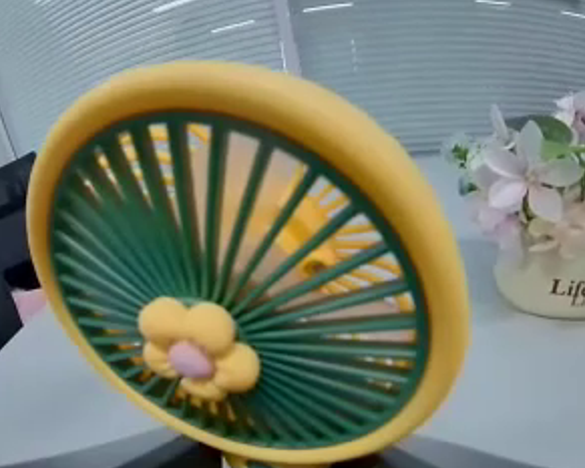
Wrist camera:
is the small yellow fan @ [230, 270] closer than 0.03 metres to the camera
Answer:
no
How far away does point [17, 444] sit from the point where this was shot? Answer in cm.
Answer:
It's 17.9 centimetres away.
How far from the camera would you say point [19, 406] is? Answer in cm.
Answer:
Looks like 22.1 centimetres.
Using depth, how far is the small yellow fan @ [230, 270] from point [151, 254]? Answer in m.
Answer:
approx 0.018 metres
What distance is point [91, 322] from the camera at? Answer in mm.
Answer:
Looks like 68 millimetres.
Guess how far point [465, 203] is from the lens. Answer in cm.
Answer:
Depth: 49.5 centimetres.
